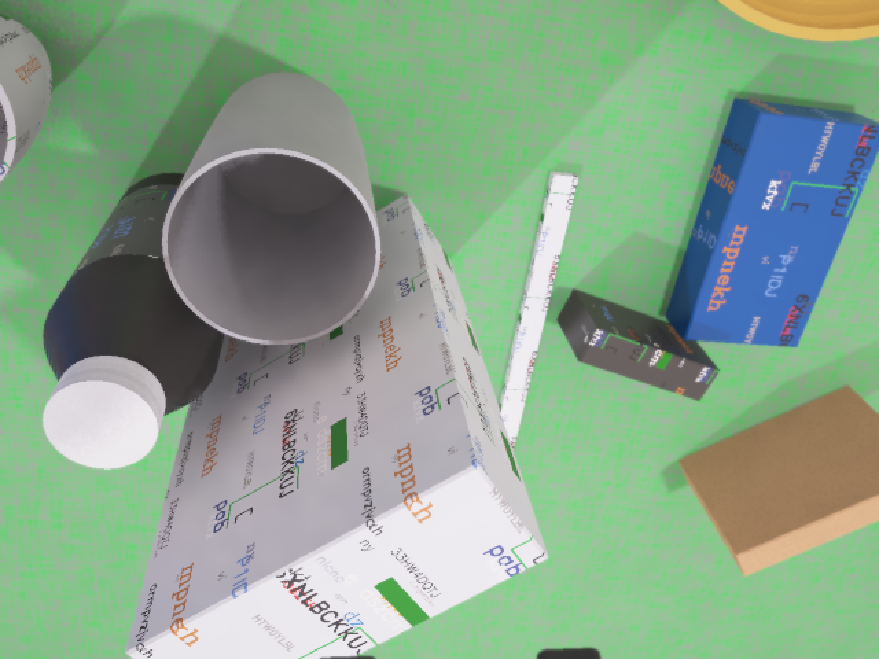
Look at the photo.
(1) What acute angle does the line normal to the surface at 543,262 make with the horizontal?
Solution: Approx. 89 degrees.
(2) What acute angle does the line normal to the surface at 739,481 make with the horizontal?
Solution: Approx. 0 degrees.
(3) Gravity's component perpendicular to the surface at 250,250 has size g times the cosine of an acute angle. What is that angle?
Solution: Approx. 89 degrees.
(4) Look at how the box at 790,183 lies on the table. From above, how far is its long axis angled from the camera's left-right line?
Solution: Approx. 82 degrees.
